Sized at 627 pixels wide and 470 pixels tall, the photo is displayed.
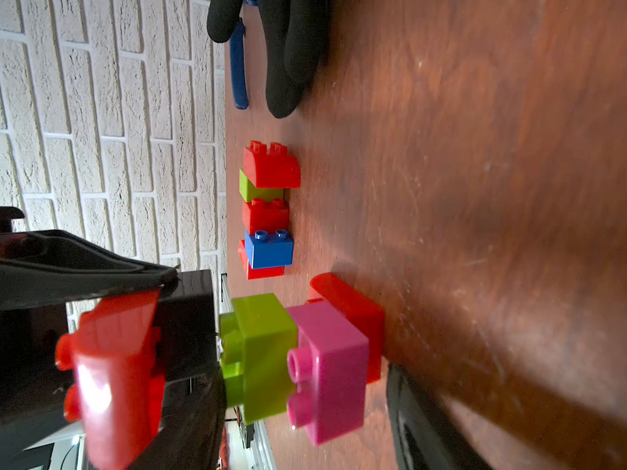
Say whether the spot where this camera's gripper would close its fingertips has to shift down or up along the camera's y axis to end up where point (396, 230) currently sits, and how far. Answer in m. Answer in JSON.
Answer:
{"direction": "up", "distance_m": 0.051}

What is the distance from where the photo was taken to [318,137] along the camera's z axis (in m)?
0.15

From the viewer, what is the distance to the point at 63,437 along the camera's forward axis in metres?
0.11

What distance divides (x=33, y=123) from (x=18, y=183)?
0.11 metres

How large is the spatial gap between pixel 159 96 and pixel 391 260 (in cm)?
64.6

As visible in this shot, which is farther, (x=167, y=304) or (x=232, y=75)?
(x=232, y=75)

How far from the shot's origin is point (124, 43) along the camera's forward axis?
20.02 inches

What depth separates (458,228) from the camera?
0.241ft

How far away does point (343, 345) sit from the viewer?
0.09 meters

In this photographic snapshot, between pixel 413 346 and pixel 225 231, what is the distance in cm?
65.5

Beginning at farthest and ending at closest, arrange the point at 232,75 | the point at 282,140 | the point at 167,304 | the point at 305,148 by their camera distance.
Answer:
the point at 232,75, the point at 282,140, the point at 305,148, the point at 167,304

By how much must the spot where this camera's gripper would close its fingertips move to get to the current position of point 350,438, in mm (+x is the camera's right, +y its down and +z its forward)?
(19, 47, 39)

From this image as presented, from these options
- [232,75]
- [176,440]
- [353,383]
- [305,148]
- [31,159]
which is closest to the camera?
[176,440]

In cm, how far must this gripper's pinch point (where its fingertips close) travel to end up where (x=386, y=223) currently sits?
6.0

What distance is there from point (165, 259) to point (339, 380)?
2.216ft

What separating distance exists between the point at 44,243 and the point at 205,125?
53.6cm

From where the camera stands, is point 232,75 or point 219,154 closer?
point 232,75

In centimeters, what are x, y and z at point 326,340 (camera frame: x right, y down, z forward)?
(0.4, 3.2, 8.7)

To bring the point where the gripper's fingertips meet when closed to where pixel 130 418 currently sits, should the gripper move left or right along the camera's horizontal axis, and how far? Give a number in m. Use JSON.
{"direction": "left", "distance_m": 0.061}

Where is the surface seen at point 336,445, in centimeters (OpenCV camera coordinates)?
(1.2, 11.0, 15.0)

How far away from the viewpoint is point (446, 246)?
0.08 metres

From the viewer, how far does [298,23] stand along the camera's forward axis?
0.13m

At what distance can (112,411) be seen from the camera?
0.284 ft

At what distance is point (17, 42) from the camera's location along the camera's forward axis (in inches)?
17.67

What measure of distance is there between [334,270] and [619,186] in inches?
4.23

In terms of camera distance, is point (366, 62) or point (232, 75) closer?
point (366, 62)

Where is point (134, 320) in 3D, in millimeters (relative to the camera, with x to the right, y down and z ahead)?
(-69, 30, 100)
